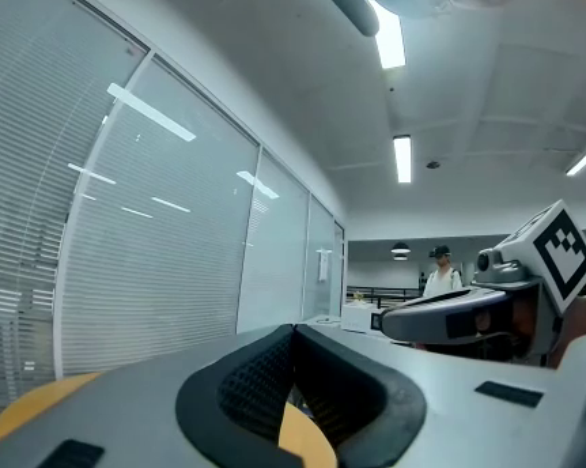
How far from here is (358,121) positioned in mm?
2527

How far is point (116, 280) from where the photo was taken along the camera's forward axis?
2.584ft

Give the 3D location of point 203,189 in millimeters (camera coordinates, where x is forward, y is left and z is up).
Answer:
(1259, 586, 288)

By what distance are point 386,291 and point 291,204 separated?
3810 mm

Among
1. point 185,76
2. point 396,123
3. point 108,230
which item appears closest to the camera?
point 108,230

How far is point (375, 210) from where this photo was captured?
13.732 ft

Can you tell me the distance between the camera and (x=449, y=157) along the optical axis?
9.398ft

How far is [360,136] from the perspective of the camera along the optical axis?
2.77 m

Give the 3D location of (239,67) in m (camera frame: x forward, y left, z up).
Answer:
(1.492, 0.473, 1.489)

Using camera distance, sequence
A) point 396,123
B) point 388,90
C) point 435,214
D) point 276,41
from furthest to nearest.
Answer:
point 435,214, point 396,123, point 388,90, point 276,41

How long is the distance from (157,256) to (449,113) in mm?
3471

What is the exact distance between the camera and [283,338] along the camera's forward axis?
0.10 m

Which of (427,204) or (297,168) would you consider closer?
(297,168)

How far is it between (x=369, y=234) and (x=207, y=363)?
14.397ft

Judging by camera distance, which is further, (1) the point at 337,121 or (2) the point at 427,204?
(2) the point at 427,204

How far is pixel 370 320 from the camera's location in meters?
1.89

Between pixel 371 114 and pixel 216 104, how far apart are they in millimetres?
2039

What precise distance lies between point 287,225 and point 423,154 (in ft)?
8.69

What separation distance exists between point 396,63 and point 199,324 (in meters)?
2.51

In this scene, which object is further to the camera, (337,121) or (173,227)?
(337,121)

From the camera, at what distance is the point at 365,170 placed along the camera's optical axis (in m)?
3.56

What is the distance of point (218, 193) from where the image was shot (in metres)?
1.37

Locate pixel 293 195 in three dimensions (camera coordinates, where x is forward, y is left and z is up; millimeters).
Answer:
(2302, 0, 442)
